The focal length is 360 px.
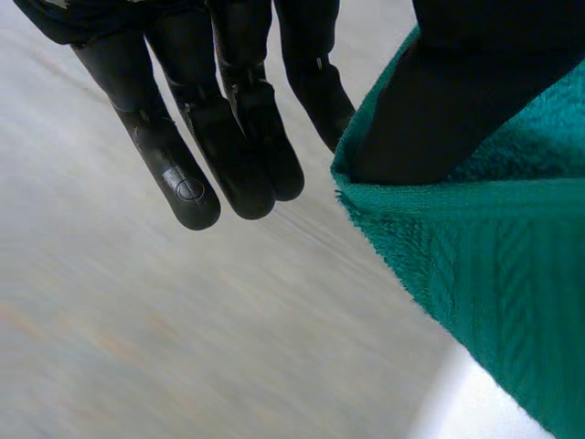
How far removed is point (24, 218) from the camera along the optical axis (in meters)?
0.54

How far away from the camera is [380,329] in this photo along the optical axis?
0.55 meters

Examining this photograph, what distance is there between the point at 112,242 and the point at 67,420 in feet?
0.82

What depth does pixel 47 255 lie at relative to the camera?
53.2cm

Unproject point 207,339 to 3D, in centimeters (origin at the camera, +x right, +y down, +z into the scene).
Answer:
(-12.7, 17.3, 52.8)

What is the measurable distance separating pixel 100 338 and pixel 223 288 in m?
0.19

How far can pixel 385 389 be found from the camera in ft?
1.76

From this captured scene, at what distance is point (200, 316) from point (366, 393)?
272 millimetres

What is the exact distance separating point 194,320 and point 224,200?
189 millimetres

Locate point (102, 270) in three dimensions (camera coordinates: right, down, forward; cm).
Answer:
(-28.6, 7.2, 53.5)

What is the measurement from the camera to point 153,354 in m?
0.52

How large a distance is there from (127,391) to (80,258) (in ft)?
0.68

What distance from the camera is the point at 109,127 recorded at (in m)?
0.58

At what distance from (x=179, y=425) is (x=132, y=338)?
0.459 feet

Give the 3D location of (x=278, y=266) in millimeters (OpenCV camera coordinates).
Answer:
(-23, 69, 560)

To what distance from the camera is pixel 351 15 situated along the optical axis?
2.190 feet

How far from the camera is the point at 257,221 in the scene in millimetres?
571

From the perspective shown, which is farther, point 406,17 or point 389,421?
point 406,17

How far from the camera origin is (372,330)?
55.3 centimetres

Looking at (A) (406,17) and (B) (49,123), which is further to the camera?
(A) (406,17)

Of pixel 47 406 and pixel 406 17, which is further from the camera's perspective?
pixel 406 17
